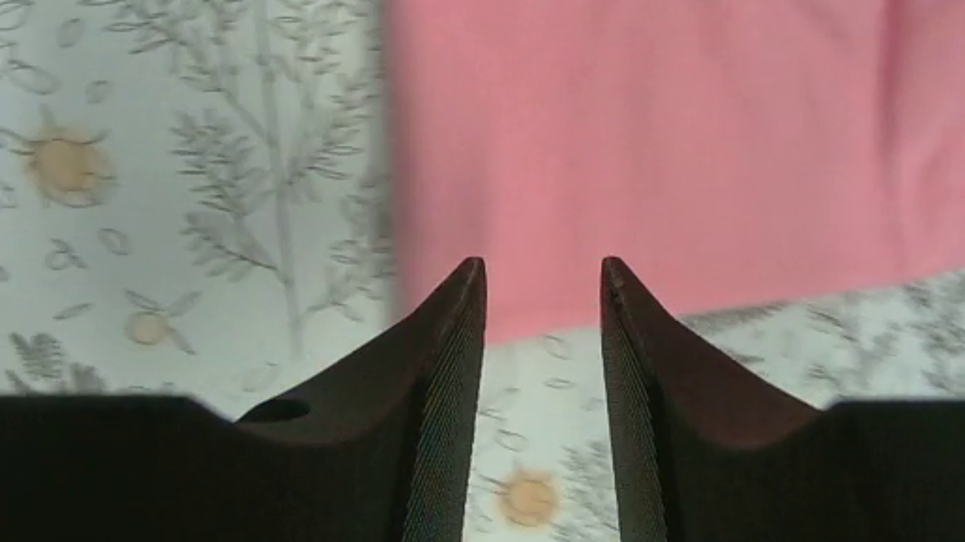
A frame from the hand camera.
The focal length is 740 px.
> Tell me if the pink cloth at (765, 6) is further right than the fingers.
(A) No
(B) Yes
B
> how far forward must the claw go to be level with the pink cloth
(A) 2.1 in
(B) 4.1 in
B
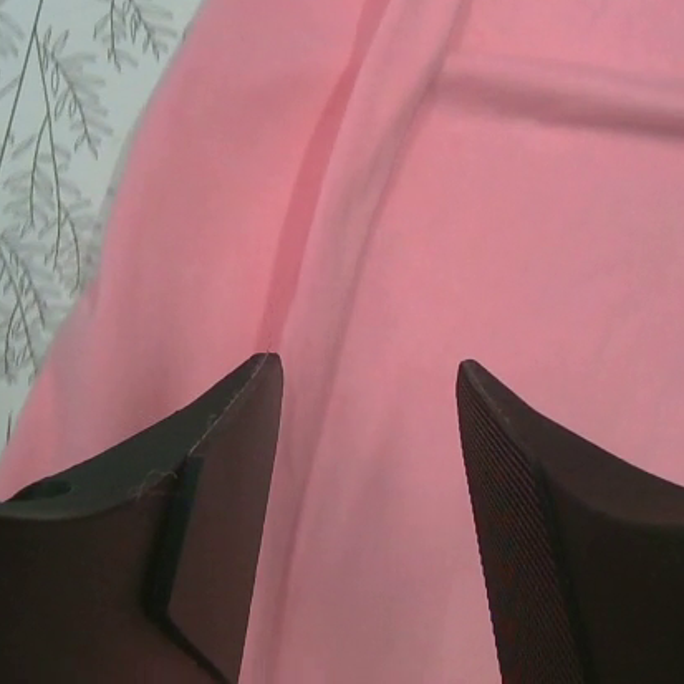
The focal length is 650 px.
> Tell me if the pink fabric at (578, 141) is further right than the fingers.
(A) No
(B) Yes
B
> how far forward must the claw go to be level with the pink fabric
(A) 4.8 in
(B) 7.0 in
A
